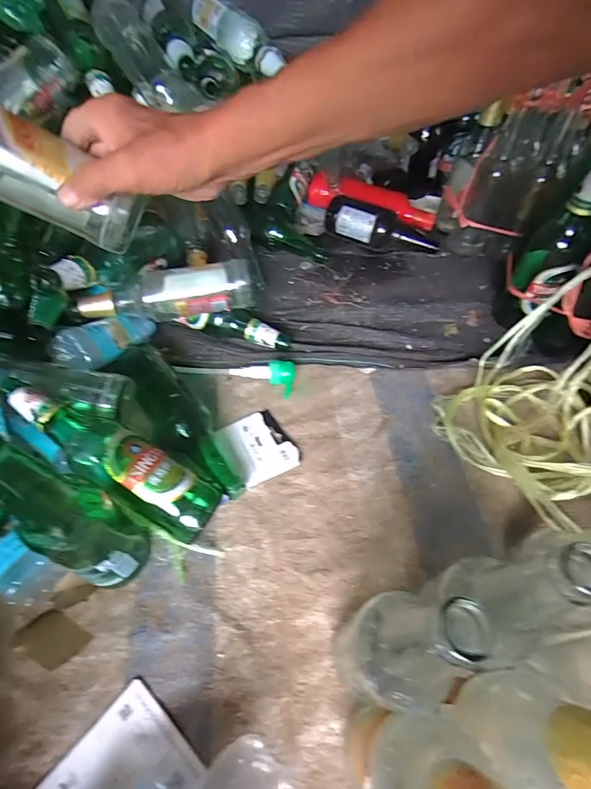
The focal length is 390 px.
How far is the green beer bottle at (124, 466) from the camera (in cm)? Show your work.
Endpoints: (4, 392), (206, 525)
Real span ≈ 26.7 cm
Span in the image = sqrt((206 - 4)^2 + (525 - 392)^2) = 242 px
Depth = focal length * real span / span in the image = 390 * 26.7 / 242 = 43.0 cm
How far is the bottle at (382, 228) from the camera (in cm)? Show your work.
Endpoints: (325, 213), (439, 248)
Real span ≈ 22.9 cm
Span in the image = sqrt((439 - 325)^2 + (248 - 213)^2) = 119 px
Depth = focal length * real span / span in the image = 390 * 22.9 / 119 = 75.1 cm
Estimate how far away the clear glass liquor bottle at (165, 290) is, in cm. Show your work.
Endpoints: (74, 309), (257, 285)
Real span ≈ 26.6 cm
Span in the image = sqrt((257 - 74)^2 + (309 - 285)^2) = 185 px
Depth = focal length * real span / span in the image = 390 * 26.6 / 185 = 56.1 cm
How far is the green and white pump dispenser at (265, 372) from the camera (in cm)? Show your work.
Endpoints: (174, 366), (291, 394)
Real span ≈ 17.8 cm
Span in the image = sqrt((291 - 174)^2 + (394 - 366)^2) = 120 px
Depth = focal length * real span / span in the image = 390 * 17.8 / 120 = 57.9 cm
